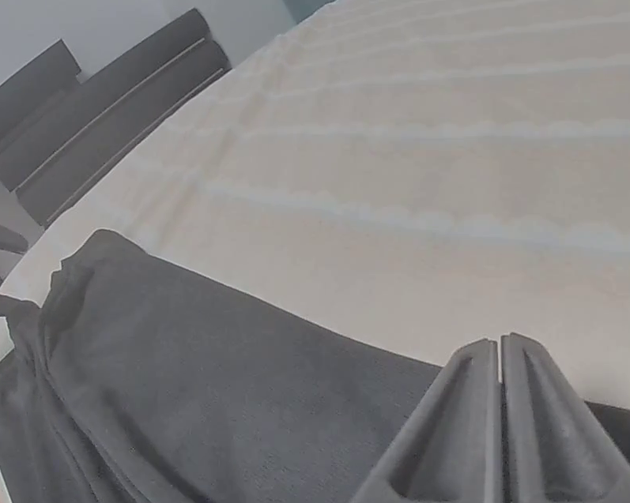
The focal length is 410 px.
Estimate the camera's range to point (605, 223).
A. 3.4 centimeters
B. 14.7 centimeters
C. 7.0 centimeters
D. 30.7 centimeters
B
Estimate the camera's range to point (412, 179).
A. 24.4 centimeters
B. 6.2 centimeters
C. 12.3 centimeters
A
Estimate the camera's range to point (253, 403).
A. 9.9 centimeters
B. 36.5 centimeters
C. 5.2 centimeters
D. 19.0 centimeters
D
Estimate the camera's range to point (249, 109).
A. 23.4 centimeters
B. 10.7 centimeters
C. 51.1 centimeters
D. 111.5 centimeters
C
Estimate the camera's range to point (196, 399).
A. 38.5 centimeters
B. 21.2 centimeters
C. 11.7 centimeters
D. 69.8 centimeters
B
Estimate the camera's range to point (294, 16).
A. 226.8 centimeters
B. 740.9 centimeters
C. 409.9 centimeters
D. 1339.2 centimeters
A
